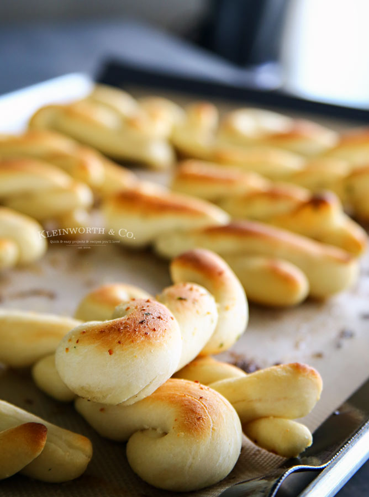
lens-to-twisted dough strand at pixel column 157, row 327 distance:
0.355 meters
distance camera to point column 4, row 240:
0.481 meters
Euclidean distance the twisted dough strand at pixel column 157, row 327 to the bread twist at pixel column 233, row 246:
0.134 meters
